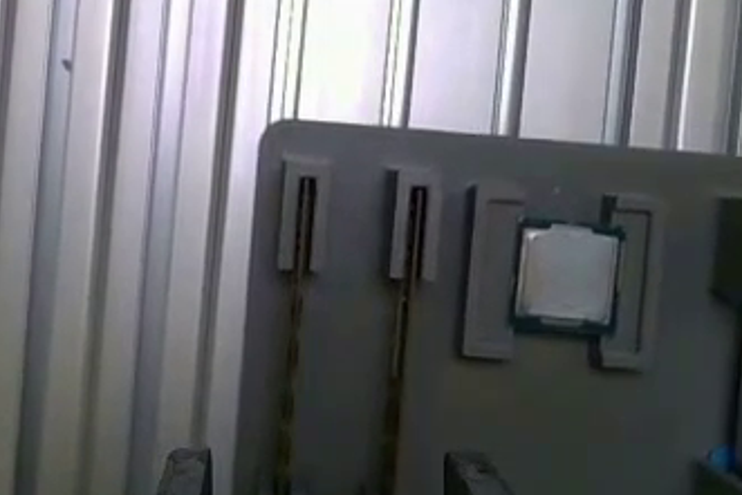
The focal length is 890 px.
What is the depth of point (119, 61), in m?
0.309
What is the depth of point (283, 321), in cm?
30.4
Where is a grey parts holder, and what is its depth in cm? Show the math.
Position in the image: (391, 350)
Endpoints: (241, 408), (713, 445)
Size in the image = √((713 − 241)² + (445 − 408)²) = 473 px
True size ≈ 16.5 cm
Depth = focal length × true size / size in the image = 890 × 16.5 / 473 = 31.0 cm
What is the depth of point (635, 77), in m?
0.309
